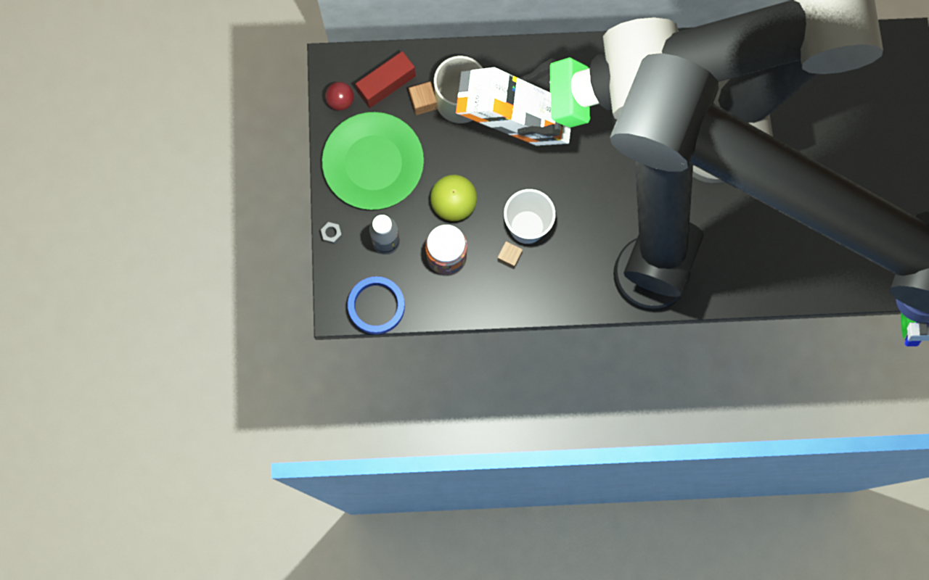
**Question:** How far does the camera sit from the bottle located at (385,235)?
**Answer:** About 2.31 meters

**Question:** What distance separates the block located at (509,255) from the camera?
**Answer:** About 2.38 meters

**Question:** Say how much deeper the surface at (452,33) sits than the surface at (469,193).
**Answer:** About 0.71 meters

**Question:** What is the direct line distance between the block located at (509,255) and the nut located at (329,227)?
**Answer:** About 0.32 meters

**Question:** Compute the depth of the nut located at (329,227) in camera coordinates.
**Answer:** About 2.41 meters

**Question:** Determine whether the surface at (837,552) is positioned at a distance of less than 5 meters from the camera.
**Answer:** Yes

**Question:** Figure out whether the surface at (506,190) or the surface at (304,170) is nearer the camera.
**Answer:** The surface at (506,190)

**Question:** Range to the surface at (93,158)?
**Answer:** About 3.31 meters

